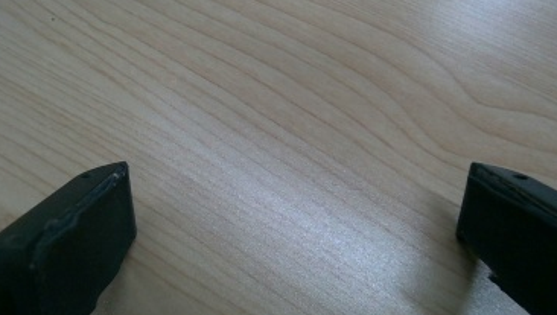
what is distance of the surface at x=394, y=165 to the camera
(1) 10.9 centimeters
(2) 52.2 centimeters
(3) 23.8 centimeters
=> 1
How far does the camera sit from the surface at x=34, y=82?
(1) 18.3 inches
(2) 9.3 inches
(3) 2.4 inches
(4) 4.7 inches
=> 4
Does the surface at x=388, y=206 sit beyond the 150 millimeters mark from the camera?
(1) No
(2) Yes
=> 1
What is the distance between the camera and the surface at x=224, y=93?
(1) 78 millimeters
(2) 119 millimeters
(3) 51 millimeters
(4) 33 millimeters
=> 2
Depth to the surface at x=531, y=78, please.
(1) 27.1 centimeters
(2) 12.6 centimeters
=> 2
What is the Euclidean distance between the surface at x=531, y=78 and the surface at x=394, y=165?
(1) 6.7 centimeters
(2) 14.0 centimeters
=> 1
